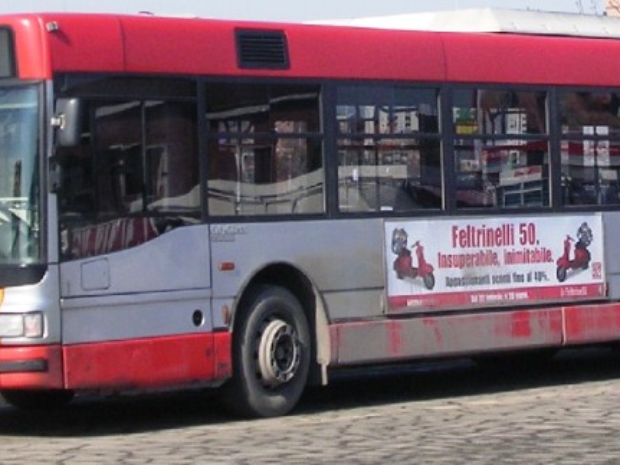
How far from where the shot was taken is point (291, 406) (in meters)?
15.2

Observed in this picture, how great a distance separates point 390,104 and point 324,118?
0.90 m

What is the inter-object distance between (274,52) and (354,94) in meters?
0.91

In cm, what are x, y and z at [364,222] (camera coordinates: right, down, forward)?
(43, -8, 1589)

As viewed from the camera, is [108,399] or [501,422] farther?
[108,399]

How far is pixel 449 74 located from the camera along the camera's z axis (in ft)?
55.1

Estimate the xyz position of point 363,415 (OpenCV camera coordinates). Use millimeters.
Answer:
(392, 1347, 15038)

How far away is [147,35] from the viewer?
14.3m

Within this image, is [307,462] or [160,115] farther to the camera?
[160,115]

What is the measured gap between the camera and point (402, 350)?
52.8 ft

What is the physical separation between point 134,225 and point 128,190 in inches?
9.5

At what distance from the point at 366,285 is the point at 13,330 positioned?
355 centimetres

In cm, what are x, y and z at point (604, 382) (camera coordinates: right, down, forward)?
(261, 133, 1819)

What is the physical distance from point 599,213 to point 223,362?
4814 mm

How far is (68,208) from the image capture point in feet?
44.3

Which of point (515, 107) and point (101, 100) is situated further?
point (515, 107)

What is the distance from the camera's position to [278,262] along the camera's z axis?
15074 millimetres

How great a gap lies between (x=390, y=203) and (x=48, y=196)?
3.65 metres

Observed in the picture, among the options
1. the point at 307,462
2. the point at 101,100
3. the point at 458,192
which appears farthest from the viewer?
the point at 458,192

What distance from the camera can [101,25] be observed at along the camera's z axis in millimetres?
13959

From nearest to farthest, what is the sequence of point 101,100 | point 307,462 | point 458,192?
point 307,462 < point 101,100 < point 458,192

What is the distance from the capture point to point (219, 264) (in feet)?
48.0

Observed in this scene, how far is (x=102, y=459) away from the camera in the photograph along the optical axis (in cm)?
1200
